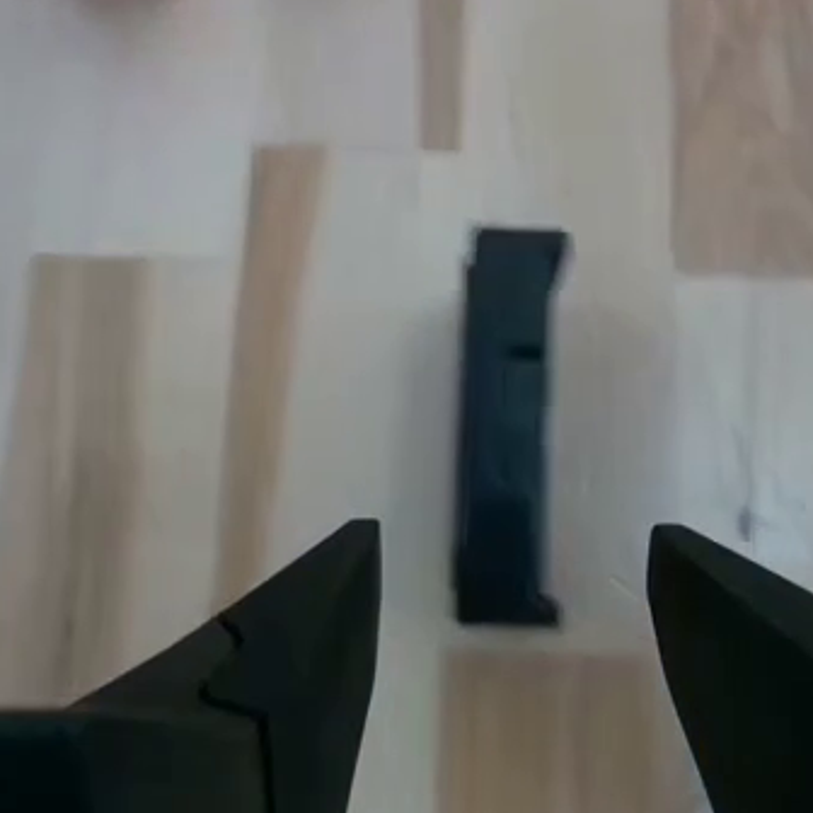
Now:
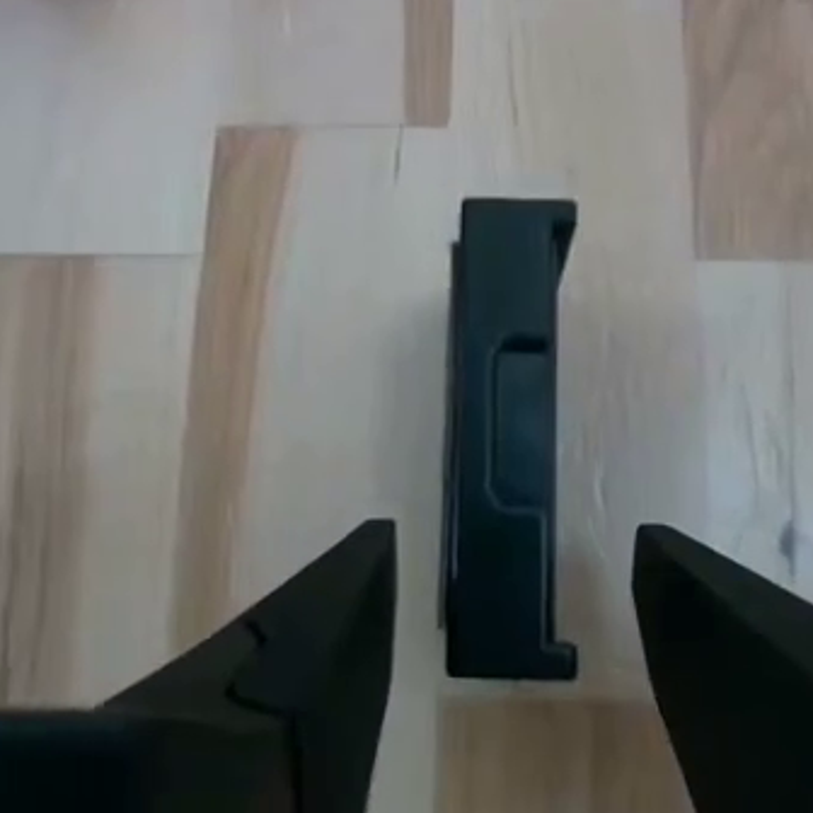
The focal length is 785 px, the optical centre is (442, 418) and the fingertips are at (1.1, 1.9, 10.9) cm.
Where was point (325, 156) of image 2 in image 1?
[350, 174]
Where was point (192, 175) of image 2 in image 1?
[231, 187]
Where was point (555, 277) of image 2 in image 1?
[549, 296]
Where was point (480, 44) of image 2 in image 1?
[488, 77]
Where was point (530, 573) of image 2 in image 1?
[524, 542]
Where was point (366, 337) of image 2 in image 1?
[386, 337]
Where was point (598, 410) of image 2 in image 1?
[587, 402]
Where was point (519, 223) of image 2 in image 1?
[521, 252]
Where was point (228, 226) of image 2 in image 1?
[264, 234]
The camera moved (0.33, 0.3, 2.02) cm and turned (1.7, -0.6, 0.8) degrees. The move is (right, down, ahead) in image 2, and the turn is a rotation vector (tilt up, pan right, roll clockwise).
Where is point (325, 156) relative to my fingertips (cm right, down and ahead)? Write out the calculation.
Match in image 1: (350, 174)
Lens distortion: small
Without the rotation = (350, 174) rotated by (-1.7, 0.6, -0.8) degrees = (356, 201)
Shift in y = 201 - 156 = 45 px
Pixels from centre = 201 - 418 = -217 px
Depth = (focal length * move down - pixels from centre * move ahead) / shift = (785 * 0.3 - (-217) * 2.02) / 45 = (235.5 - (-438.34)) / 45 = 673.84 / 45 = 15.0 cm
Right of the camera = (x - centre x) * depth / focal length = (325 - 442) * 15.0 / 785 = -2.2 cm
Down from the camera = (y - centre y) * depth / focal length = (156 - 418) * 15.0 / 785 = -5.0 cm
From the fingertips = (right, down, depth) - fingertips = (-2.2, -5.0, 15.0) - (1.1, 1.9, 10.9) = (-3.3, -6.9, 4.1) cm
Is that point where the fingertips would close? no
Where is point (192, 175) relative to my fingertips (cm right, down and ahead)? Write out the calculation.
Match in image 1: (231, 187)
Lens distortion: small
Without the rotation = (231, 187) rotated by (-1.7, 0.6, -0.8) degrees = (238, 216)
Shift in x = 238 - 192 = 46 px
Pixels from centre = 238 - 442 = -204 px
Depth = (focal length * move right - pixels from centre * move ahead) / shift = (785 * 0.33 - (-204) * 2.02) / 46 = (259.05 - (-412.08)) / 46 = 671.13 / 46 = 14.6 cm
Right of the camera = (x - centre x) * depth / focal length = (192 - 442) * 14.6 / 785 = -4.6 cm
Down from the camera = (y - centre y) * depth / focal length = (175 - 418) * 14.6 / 785 = -4.5 cm
From the fingertips = (right, down, depth) - fingertips = (-4.6, -4.5, 14.6) - (1.1, 1.9, 10.9) = (-5.7, -6.4, 3.7) cm
Is that point where the fingertips would close? no
